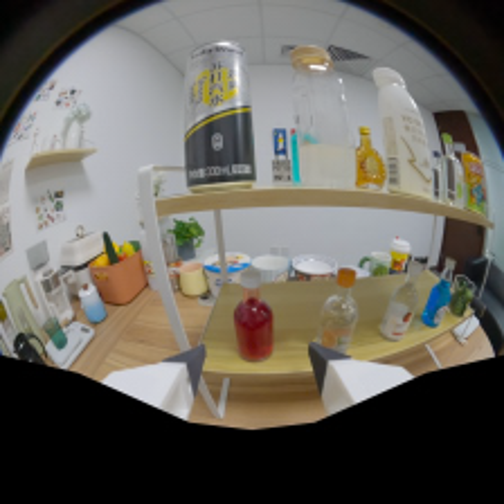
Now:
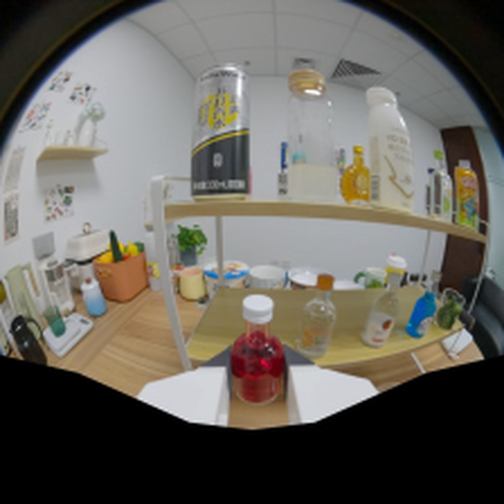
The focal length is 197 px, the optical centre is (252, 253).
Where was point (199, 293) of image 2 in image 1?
[200, 289]
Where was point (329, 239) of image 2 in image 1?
[328, 224]
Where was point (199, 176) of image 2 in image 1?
[195, 163]
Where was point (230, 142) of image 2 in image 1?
[231, 121]
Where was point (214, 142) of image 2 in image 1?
[212, 121]
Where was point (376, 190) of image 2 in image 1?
[395, 173]
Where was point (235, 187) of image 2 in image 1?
[240, 173]
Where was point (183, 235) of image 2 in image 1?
[179, 228]
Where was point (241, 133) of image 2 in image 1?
[243, 111]
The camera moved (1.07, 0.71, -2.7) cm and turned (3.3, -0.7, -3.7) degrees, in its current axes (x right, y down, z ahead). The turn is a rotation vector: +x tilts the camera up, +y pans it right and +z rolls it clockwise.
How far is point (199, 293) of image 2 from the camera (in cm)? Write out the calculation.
In image 1: (200, 289)
Lens distortion: small
Without the rotation = (200, 289) rotated by (-3.3, 0.7, 3.7) degrees = (199, 297)
Shift in y = 297 - 293 = 4 px, too small to triangulate
Depth by eye ~ 63.1 cm
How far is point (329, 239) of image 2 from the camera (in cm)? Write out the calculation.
In image 1: (328, 224)
Lens distortion: small
Without the rotation = (328, 224) rotated by (-3.3, 0.7, 3.7) degrees = (332, 240)
Shift in x = 332 - 329 = 3 px, too small to triangulate
Depth by eye ~ 194.4 cm
